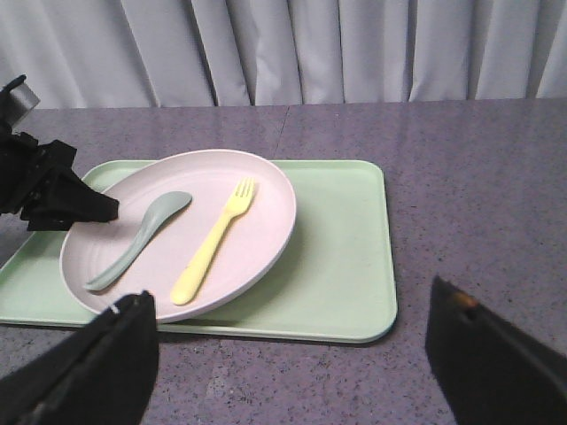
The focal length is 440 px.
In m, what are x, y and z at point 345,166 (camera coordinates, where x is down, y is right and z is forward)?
(-0.045, 0.081, 0.544)

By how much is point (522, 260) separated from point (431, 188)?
0.133 metres

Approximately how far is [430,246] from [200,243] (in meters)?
0.229

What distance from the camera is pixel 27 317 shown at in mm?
393

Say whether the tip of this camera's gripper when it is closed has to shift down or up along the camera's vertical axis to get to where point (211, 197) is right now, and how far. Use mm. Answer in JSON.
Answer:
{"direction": "up", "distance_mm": 38}

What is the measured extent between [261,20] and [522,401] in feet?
2.221

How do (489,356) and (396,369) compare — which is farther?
(396,369)

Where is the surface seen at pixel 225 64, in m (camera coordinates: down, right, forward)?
(-0.226, -0.090, 0.718)

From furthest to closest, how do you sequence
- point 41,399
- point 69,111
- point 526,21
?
point 69,111, point 526,21, point 41,399

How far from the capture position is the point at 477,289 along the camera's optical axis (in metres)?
0.376

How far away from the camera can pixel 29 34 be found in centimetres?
73.1

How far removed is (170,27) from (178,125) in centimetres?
15.1

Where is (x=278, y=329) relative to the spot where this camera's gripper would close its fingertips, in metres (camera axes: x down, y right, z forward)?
(0.072, -0.005, 0.239)

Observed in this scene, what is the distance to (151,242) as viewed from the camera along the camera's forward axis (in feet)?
1.488

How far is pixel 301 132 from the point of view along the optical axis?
2.135 feet

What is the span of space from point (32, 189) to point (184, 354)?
0.195m

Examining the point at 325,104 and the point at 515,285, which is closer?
the point at 515,285

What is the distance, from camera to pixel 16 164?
38.0 cm

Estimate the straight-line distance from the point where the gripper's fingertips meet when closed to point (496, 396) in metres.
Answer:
0.051

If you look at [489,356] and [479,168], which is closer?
[489,356]

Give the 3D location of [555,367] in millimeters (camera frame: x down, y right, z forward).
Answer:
(28, 47, 74)

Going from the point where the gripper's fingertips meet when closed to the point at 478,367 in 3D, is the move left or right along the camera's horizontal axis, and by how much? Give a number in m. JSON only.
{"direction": "right", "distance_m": 0.037}

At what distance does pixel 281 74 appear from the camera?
71.7 centimetres

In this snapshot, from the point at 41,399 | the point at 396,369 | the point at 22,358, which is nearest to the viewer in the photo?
the point at 41,399

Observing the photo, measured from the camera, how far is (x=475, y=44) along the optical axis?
0.659 m

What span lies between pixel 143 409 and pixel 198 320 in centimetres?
26.8

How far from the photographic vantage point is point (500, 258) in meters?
0.404
